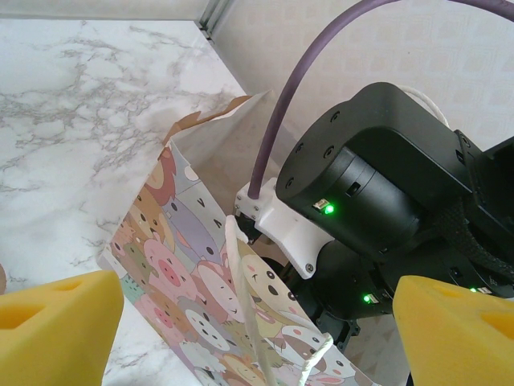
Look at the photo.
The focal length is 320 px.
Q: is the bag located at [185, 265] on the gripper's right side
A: No
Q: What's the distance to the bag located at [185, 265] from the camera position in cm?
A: 23.9
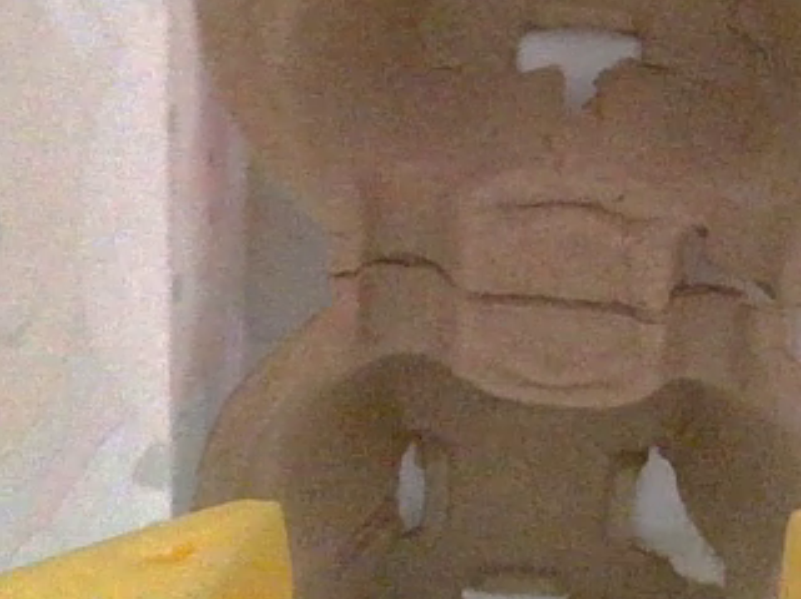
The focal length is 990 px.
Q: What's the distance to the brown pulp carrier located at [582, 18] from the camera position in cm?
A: 17.0
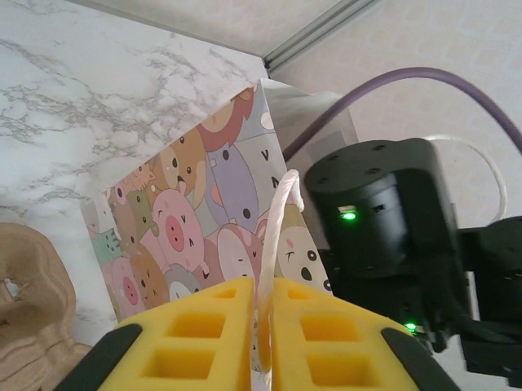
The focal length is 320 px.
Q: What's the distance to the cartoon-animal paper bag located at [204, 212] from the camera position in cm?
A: 20.3
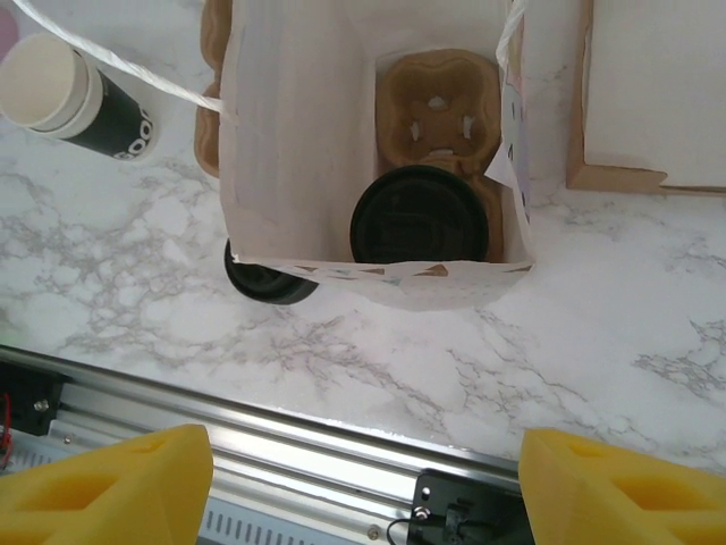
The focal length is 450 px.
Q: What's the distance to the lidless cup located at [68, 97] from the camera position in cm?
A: 38.6
